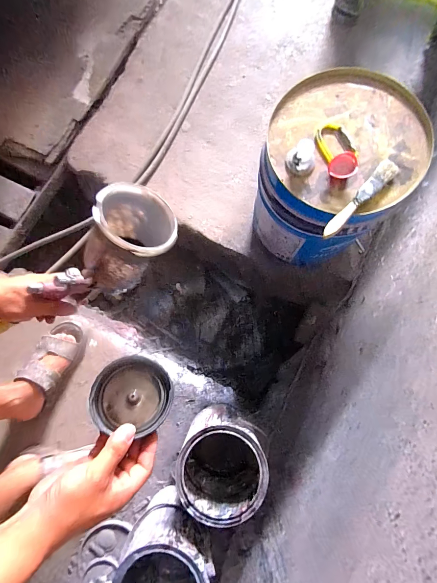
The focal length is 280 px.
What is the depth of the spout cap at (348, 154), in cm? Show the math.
Opposite edges: (324, 124), (348, 178)
True span across the view ~ 9.2 cm
Span in pixels = sqrt((348 - 324)**2 + (178 - 124)**2) = 59 px
Distance = focal length * true span / span in pixels = 280 * 9.2 / 59 = 43.7 cm
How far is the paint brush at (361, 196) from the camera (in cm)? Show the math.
Opposite edges: (394, 163), (322, 235)
True span across the view ~ 15.7 cm
Span in pixels = sqrt((394 - 322)**2 + (235 - 163)**2) = 102 px
Distance = focal length * true span / span in pixels = 280 * 15.7 / 102 = 43.1 cm
